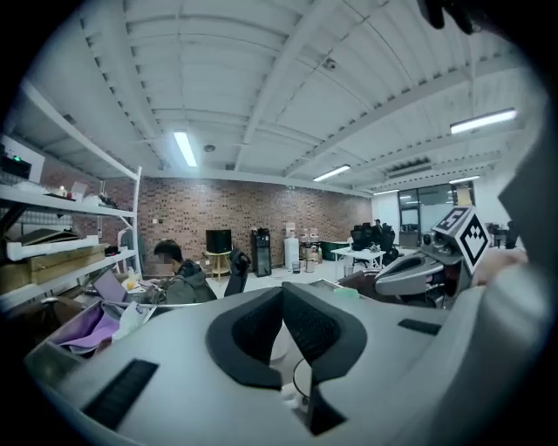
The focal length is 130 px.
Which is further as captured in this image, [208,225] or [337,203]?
[337,203]

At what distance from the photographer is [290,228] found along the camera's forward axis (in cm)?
373.8

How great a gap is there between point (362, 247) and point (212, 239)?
3011mm

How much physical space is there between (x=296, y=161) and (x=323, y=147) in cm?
98.1

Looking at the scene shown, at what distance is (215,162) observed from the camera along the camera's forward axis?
299.6cm

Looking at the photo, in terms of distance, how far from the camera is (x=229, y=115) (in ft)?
5.18

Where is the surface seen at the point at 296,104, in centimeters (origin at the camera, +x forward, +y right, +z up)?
(146.6, 21.4, 160.5)

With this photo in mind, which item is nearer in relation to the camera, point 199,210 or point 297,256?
point 199,210

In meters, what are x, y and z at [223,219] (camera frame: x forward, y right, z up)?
(3.106, -1.414, -0.013)

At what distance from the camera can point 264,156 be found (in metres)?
2.97

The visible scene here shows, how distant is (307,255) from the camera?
3773 mm

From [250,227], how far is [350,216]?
4302mm

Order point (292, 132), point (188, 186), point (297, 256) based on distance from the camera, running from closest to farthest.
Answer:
point (292, 132) < point (188, 186) < point (297, 256)

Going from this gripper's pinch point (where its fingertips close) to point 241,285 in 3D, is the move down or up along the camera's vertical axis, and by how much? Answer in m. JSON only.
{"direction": "down", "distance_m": 0.406}

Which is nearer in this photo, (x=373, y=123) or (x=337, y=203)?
(x=373, y=123)

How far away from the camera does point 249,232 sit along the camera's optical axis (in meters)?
3.38

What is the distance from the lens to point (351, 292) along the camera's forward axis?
1.038 feet

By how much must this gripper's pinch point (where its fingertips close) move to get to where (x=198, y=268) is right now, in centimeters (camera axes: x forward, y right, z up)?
(69.5, -58.7, -29.5)

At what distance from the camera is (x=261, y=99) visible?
1.22 m

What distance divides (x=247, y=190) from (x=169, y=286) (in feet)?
9.99

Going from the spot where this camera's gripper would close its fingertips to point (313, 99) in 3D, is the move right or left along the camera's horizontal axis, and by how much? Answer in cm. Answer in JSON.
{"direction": "right", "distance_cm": 43.5}

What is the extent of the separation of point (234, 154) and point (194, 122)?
1237 mm

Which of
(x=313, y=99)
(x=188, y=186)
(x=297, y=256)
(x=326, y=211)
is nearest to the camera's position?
(x=313, y=99)

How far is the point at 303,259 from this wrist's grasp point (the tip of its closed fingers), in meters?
4.00

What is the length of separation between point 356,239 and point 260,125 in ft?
13.00

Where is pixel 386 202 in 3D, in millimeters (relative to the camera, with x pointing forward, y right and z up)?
(5117, 4940, 789)

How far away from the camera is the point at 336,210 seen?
4941 millimetres
